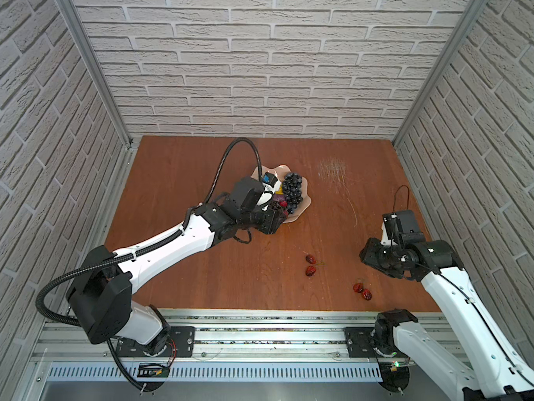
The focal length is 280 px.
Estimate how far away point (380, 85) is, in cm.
108.4
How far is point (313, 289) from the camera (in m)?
0.85
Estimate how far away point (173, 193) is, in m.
1.06
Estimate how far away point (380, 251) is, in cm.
69.3
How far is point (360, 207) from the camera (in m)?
1.04
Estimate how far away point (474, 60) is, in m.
0.87
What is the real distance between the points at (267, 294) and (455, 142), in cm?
78.4
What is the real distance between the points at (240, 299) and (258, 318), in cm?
7.4
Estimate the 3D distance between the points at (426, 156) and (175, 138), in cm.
103.3
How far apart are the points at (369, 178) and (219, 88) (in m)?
0.69
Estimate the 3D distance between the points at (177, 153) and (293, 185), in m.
0.52
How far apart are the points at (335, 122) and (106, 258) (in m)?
1.04
